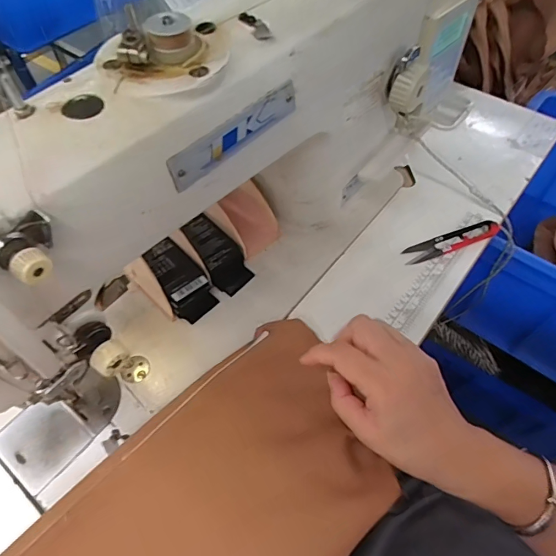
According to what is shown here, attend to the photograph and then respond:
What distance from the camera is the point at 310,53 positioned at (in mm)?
287

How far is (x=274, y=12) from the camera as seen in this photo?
0.278m

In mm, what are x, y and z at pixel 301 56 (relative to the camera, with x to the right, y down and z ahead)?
(16, -145, 283)

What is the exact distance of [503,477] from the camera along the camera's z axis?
1.022ft

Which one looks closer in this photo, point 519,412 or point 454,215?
point 454,215

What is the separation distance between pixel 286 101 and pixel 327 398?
22.7cm

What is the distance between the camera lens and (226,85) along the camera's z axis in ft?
0.817

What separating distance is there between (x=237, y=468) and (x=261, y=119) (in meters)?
0.246

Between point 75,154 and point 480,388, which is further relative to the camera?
point 480,388

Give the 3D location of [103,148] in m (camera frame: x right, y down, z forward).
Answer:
(-0.087, -0.064, 0.216)

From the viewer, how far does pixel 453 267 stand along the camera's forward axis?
1.411 ft

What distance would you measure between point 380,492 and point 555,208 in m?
0.722

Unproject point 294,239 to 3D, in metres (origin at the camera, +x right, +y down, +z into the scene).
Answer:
(0.018, -0.041, 0.456)

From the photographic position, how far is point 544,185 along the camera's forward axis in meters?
0.795

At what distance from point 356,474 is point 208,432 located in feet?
0.374

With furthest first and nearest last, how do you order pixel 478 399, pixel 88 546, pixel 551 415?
pixel 478 399 > pixel 551 415 > pixel 88 546

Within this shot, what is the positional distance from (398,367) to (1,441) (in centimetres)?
31.8

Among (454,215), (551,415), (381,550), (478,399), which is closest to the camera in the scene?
(381,550)

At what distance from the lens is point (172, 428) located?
0.332 meters

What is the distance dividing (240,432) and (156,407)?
81 millimetres

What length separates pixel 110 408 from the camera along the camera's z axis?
362 millimetres

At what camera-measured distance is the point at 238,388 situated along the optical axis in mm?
346

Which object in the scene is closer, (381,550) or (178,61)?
(178,61)
